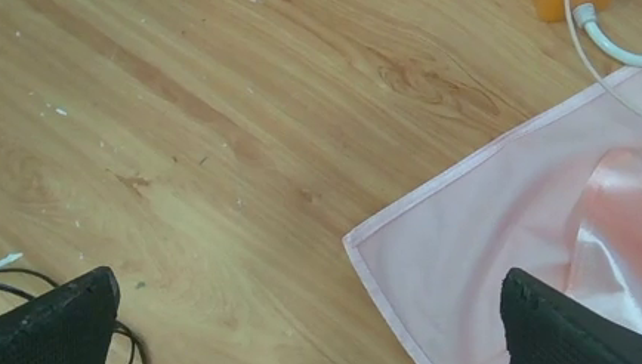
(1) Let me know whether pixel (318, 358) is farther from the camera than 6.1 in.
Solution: yes
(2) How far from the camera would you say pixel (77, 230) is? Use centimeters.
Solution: 40.8 cm
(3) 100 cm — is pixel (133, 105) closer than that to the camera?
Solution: yes
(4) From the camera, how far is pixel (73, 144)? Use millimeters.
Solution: 424 mm
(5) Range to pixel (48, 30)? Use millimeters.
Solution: 449 mm
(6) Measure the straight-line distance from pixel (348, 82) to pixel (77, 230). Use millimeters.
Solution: 198 mm
